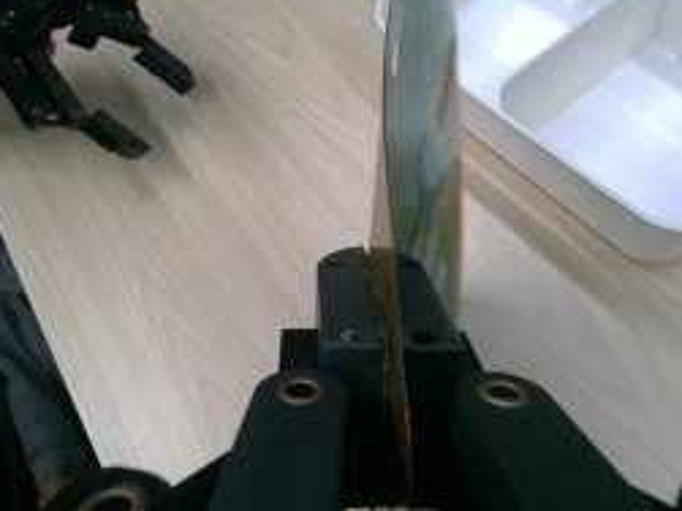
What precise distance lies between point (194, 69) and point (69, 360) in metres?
0.23

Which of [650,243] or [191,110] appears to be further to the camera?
[191,110]

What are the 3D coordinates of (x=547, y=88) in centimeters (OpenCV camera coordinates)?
(11.4, -9.3, 33.3)

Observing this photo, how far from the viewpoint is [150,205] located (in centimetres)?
38.6

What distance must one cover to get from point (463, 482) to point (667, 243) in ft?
0.82

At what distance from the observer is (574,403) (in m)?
0.29

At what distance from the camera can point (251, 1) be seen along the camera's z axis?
1.514 ft

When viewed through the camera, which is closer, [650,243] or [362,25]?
[650,243]

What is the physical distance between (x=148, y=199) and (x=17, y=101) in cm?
9.8

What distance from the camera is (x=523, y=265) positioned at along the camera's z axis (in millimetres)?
325

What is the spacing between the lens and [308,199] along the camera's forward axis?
0.37m

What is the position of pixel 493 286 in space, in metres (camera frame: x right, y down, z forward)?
(0.081, 0.017, 0.323)

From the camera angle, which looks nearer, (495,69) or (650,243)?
(650,243)

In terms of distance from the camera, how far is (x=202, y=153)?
0.40m

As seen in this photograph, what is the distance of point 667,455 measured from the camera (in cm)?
27.4

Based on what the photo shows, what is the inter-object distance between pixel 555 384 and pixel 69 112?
306 millimetres

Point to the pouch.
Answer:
[419,115]

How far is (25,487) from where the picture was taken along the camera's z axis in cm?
37.4
